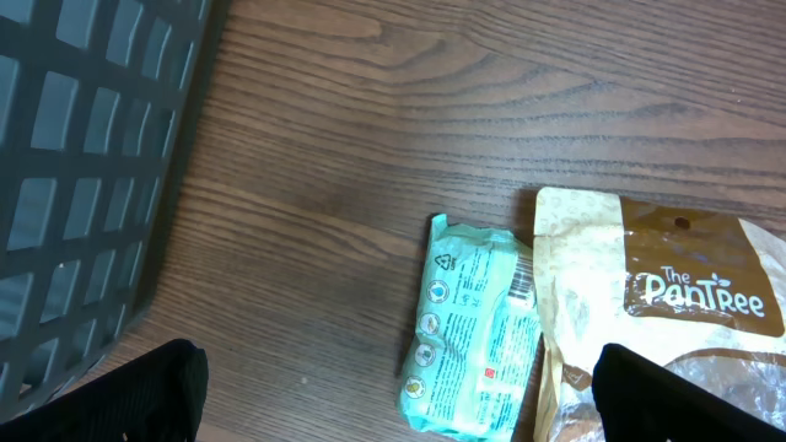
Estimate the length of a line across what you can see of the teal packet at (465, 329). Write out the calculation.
Actual size ≈ 7.0 cm
Edges: (416, 320), (536, 343)
Size in pixels = sqrt((536 - 416)^2 + (343 - 320)^2) = 122 px
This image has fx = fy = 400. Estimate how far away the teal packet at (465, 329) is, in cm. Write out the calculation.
Depth = focal length * actual size / size in pixels = 400 * 7.0 / 122 = 23.0 cm
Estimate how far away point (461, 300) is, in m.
0.226
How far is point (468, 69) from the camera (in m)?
0.241
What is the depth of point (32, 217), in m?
0.137
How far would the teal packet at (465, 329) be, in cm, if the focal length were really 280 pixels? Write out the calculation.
Depth = focal length * actual size / size in pixels = 280 * 7.0 / 122 = 16.1 cm
